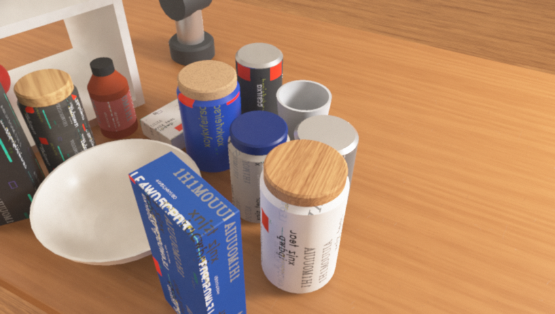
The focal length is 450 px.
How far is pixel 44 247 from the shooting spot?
1.713ft

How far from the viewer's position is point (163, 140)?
0.640 metres

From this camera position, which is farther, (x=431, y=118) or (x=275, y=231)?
(x=431, y=118)

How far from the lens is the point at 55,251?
45.3 cm

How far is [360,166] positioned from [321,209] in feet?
0.830

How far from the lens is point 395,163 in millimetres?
635

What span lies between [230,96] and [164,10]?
316mm

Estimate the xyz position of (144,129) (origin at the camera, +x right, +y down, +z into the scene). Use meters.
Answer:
(-0.197, -0.040, 0.665)

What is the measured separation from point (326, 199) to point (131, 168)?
30.9cm

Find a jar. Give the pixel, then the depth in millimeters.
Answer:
(208,112), 540 millimeters

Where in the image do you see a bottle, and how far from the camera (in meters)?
(111, 100), 0.622 meters

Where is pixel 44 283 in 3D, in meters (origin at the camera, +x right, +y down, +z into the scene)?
(-0.253, 0.138, 0.488)

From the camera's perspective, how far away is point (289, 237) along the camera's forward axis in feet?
1.363

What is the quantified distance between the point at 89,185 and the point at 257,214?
0.218 m

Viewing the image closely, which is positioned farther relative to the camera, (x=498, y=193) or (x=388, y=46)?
(x=388, y=46)

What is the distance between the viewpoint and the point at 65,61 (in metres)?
0.800

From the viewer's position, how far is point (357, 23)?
2.477 meters

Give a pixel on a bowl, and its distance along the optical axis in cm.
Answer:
(97, 203), 56.5 cm

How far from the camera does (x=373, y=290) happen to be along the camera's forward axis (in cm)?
48.7

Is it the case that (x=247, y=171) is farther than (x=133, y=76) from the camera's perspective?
No
